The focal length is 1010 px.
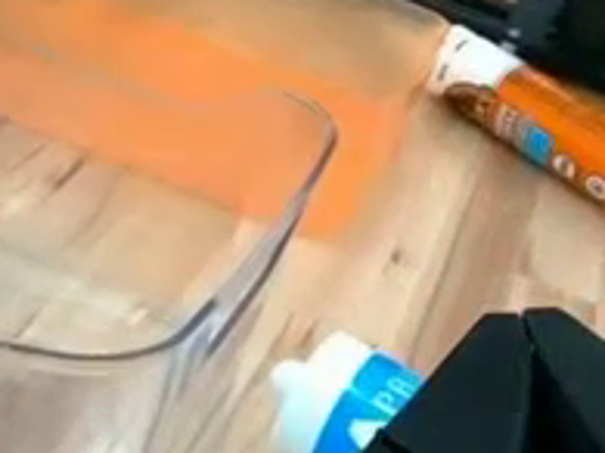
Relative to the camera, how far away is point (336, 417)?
34.3cm

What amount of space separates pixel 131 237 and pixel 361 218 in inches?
4.77

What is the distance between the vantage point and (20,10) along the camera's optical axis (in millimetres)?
487

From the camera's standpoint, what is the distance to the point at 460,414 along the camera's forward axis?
0.258 feet

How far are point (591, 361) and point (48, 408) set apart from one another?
30.8cm

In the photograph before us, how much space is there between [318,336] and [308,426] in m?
0.089

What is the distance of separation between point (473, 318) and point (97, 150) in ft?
0.654

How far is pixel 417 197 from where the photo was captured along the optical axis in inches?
21.75

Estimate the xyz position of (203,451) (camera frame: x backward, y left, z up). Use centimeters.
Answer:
(-36.7, 3.4, -7.9)

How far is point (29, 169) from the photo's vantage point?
482 millimetres

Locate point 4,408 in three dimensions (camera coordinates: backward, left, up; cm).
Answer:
(-36.6, 10.1, -6.2)

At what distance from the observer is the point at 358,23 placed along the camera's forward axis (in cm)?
62.2

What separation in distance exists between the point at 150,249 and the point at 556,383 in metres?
0.381

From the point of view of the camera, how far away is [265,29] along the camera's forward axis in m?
0.634

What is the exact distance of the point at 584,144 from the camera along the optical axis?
58.2 cm

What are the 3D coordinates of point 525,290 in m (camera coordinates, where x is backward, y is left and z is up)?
(-0.501, -0.113, -0.032)

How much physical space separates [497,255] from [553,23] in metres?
0.295

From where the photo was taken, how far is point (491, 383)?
8.4 cm
